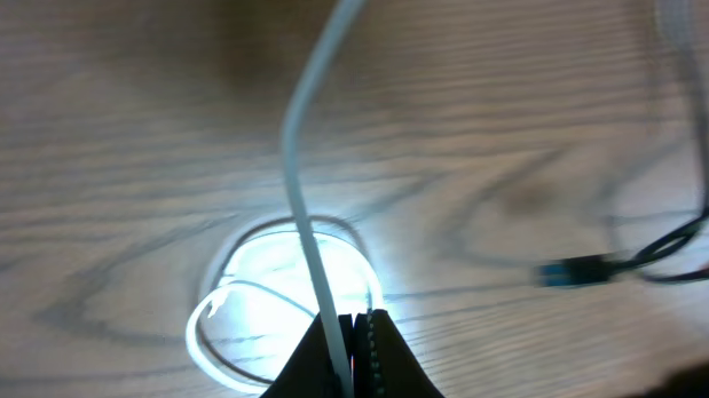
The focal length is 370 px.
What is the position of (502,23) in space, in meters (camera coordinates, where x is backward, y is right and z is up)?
(-0.199, 0.079, 0.094)

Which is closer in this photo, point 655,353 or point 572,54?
point 572,54

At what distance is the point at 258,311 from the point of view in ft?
0.675

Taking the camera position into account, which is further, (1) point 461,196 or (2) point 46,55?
(1) point 461,196

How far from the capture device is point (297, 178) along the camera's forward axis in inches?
7.65

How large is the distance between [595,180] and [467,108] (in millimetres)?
100

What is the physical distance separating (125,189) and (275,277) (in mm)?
86

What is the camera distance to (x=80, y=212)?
0.177 m

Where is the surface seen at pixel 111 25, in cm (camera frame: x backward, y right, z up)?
(-16.3, -10.8, 7.7)

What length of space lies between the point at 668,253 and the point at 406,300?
19.3cm

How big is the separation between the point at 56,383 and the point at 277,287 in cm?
12.4

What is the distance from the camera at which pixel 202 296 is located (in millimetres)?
198

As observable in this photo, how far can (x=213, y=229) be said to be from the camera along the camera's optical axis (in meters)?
0.191

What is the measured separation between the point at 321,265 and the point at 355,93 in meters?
0.095

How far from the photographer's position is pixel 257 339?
20.9 cm

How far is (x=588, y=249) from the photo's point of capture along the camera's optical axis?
24.3 cm

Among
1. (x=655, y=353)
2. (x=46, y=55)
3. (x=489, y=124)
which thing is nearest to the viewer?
(x=46, y=55)

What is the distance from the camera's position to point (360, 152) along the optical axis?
0.198 metres

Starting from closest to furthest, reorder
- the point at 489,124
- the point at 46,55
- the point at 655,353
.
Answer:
the point at 46,55
the point at 489,124
the point at 655,353

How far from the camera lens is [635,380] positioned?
0.277 meters

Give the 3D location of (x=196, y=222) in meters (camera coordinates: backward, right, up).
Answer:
(-0.189, -0.081, -0.012)

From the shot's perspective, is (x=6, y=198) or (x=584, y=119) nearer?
(x=6, y=198)

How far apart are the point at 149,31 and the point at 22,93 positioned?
2.40 inches
